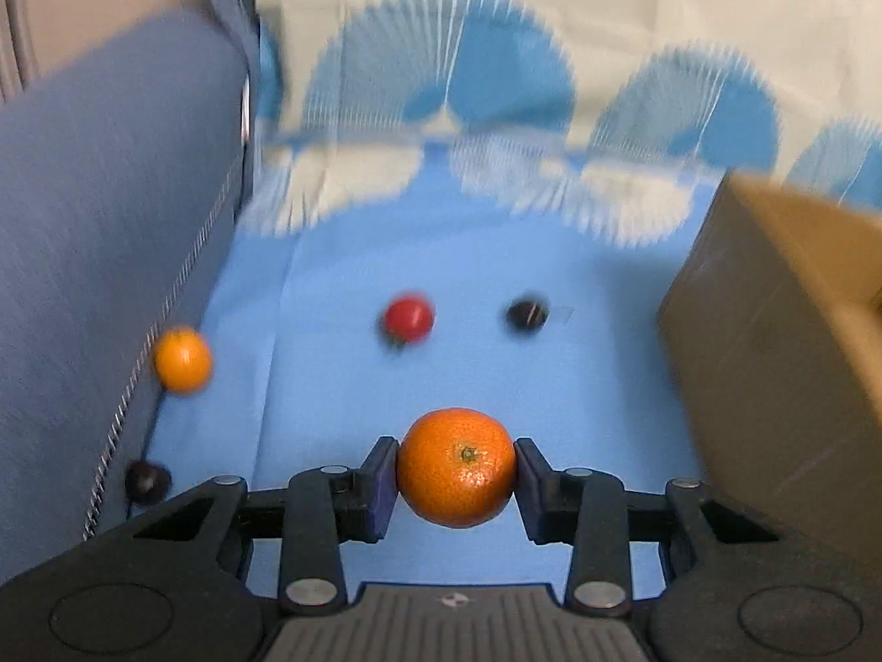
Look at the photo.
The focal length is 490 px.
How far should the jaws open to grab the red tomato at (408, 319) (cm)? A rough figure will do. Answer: 4 centimetres
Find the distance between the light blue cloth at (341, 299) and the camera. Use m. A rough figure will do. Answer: 0.34 metres
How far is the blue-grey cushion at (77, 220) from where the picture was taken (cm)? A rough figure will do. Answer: 18 centimetres
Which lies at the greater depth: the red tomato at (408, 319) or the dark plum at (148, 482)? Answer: The red tomato
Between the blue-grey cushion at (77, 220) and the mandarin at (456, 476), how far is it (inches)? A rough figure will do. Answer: 9 inches
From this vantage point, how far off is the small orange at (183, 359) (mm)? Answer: 269 millimetres
